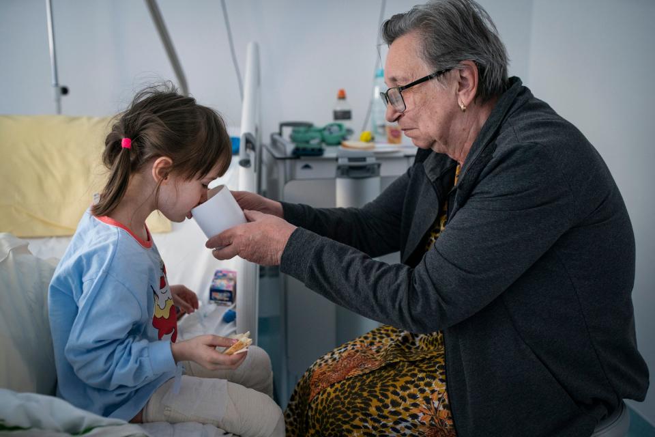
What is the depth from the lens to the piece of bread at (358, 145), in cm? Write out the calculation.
Edges: (341, 144), (374, 146)
Real size parallel to the image plane ≈ 11.9 cm
Apparent size = √((374 - 341)² + (146 - 144)²) = 33 px
Focal length ≈ 540 px
Distance from the camera = focal length · real size / apparent size = 540 · 11.9 / 33 = 194.7 cm
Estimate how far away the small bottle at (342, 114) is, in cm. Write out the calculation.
Edges: (345, 91), (346, 134)
Real size parallel to the image plane ≈ 19.0 cm
Apparent size = √((346 - 345)² + (134 - 91)²) = 43 px
Distance from the camera = focal length · real size / apparent size = 540 · 19.0 / 43 = 238.6 cm
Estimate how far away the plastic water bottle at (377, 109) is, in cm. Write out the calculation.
Edges: (378, 68), (378, 142)
Real size parallel to the image plane ≈ 32.3 cm
Apparent size = 142 - 68 = 74 px
Distance from the camera = focal length · real size / apparent size = 540 · 32.3 / 74 = 235.7 cm
